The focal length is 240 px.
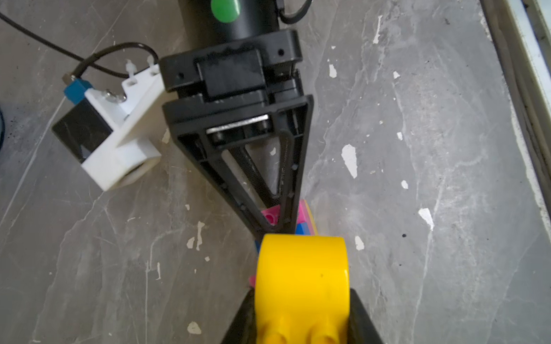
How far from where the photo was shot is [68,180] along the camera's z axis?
277mm

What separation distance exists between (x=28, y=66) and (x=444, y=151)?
478 mm

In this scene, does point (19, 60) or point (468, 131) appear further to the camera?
point (19, 60)

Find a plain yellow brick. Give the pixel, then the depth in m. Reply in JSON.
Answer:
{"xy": [301, 269], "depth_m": 0.076}

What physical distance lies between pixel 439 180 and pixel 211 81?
0.173 m

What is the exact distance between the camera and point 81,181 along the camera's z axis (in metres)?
0.272

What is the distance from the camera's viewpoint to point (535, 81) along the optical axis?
0.529 feet

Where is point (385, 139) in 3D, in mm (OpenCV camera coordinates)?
(92, -25, 188)

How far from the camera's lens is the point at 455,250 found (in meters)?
0.163

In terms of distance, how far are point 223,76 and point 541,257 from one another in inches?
9.13

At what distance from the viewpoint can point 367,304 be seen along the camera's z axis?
17.5cm

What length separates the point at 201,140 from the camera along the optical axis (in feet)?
0.395

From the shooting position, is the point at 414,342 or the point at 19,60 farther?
the point at 19,60

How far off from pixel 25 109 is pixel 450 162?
463 millimetres

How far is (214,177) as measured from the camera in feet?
0.431

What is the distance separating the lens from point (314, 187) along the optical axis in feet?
0.653

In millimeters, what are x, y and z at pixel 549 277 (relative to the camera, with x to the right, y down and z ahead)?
(186, 68, 145)

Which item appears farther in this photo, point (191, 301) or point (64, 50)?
point (64, 50)
